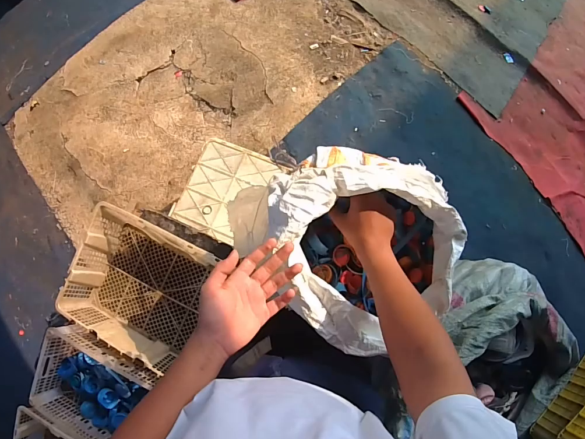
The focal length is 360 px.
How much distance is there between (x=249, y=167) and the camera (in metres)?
1.238

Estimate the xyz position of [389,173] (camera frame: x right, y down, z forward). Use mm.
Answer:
(165, -79, 588)

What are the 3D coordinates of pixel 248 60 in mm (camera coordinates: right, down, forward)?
(-200, -795, 1655)

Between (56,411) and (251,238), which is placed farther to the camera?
(56,411)

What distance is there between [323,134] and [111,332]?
3.899ft

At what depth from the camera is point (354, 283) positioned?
0.678 metres

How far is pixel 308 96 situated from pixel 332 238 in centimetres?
112.4

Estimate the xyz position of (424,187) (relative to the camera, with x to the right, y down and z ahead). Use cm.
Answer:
(22.9, -5.8, 58.7)

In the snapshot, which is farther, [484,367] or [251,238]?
[484,367]

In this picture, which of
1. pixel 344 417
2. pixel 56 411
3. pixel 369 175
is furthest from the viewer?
pixel 56 411

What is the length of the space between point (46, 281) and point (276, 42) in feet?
5.597

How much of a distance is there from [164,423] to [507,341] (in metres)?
0.730

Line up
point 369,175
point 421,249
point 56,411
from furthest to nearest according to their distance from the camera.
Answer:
point 56,411
point 421,249
point 369,175

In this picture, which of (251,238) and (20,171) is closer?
(251,238)

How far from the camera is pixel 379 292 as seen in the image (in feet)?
1.644

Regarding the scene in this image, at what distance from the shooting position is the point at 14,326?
1.446 meters

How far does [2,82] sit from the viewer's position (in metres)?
1.630

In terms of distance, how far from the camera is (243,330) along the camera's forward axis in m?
0.465

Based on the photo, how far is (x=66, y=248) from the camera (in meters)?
1.458

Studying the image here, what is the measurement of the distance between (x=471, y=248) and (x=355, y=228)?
1.154 metres

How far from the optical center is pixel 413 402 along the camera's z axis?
363 mm

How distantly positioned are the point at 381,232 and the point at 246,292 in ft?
0.792

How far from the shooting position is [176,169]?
156.1 centimetres
